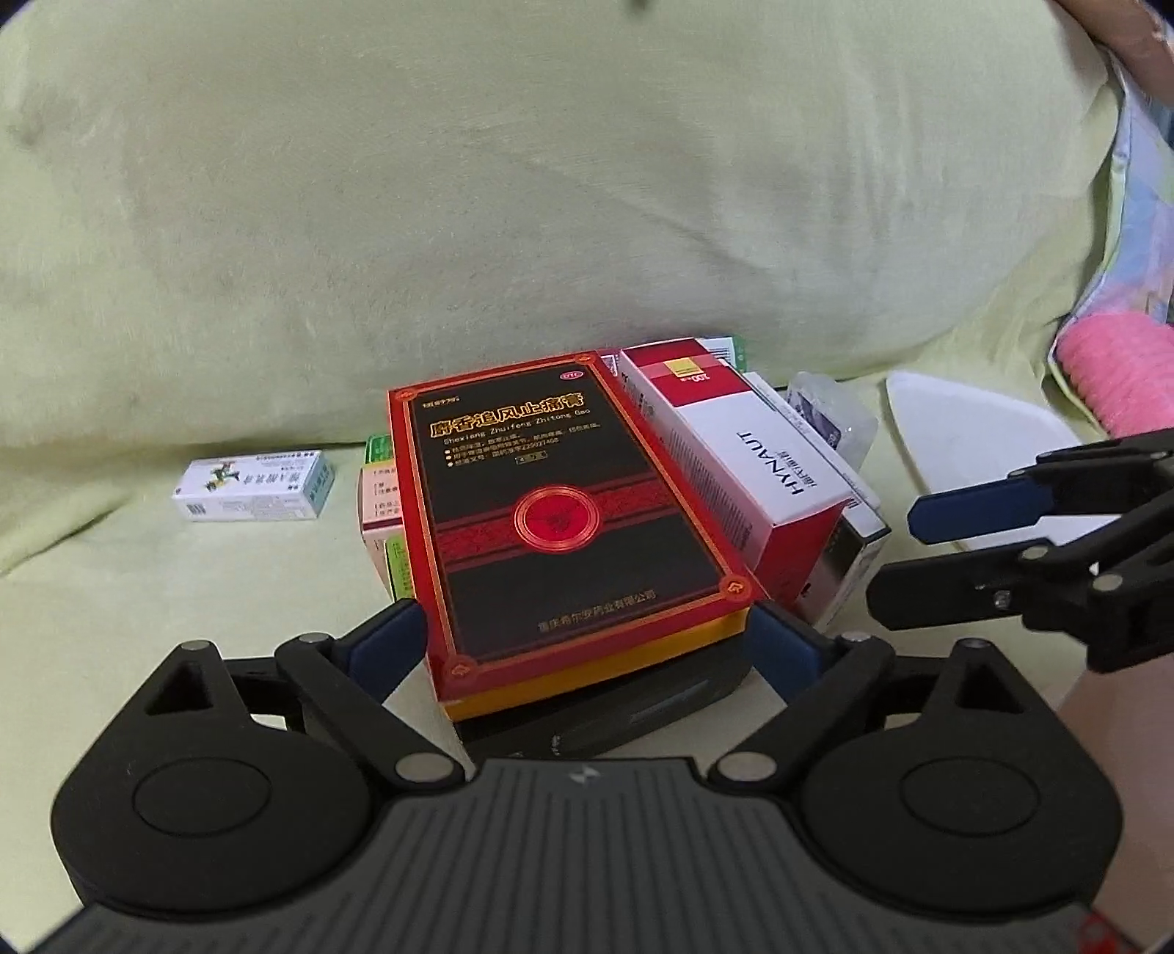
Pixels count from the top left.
- To grasp the red-and-black medicine box @ (558,514), what opening width is needed?
[1] 0.107 metres
[2] 0.179 metres
- [1]
- Which one's further back, the big green cushion @ (513,220) or the red-and-white HYNAUT box @ (741,470)?
[1] the big green cushion
[2] the red-and-white HYNAUT box
- [1]
- Which one's nearer, the small white-and-blue box @ (253,488) or the black box @ (631,708)?
[1] the black box
[2] the small white-and-blue box
- [1]
